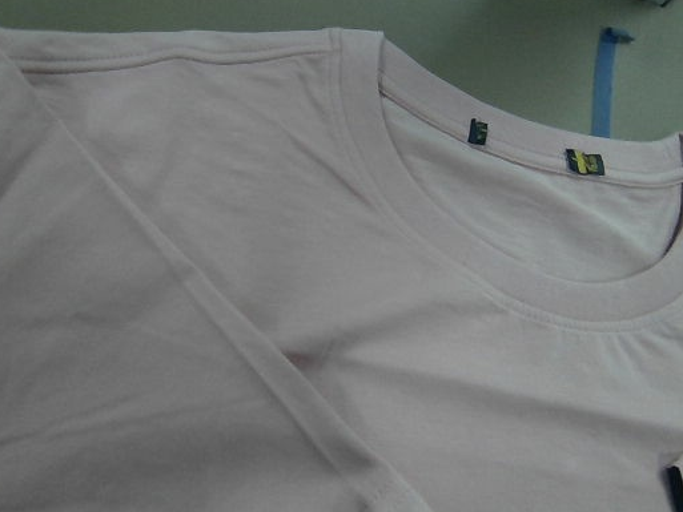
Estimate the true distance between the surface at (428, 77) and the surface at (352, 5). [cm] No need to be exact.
5 centimeters
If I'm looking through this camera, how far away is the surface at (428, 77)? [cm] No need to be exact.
27 centimeters
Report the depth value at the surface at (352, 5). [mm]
271 millimeters
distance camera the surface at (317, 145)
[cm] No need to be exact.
24 centimeters
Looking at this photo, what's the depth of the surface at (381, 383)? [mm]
213 millimeters
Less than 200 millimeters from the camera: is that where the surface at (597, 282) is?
no
